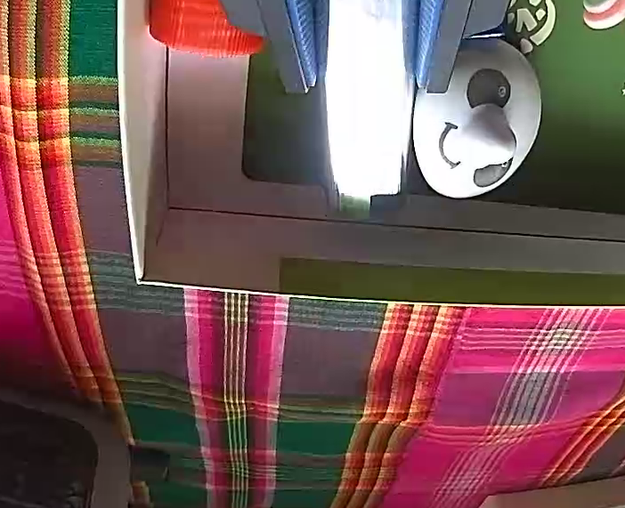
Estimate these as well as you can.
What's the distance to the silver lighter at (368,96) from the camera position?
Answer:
about 121 mm
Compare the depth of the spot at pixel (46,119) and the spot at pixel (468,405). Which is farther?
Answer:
the spot at pixel (468,405)
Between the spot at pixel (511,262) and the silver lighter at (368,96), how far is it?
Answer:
about 72 mm
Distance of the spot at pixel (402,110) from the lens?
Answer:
about 123 mm
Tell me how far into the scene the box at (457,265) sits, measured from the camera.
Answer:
about 156 mm
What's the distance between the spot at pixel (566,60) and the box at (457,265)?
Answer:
about 68 mm
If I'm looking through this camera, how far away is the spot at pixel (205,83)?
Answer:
about 141 mm
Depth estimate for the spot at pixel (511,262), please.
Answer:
about 159 mm
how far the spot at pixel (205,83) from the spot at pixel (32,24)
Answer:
about 55 mm
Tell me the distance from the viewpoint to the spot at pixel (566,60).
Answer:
about 136 mm
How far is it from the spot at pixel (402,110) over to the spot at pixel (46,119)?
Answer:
about 106 mm
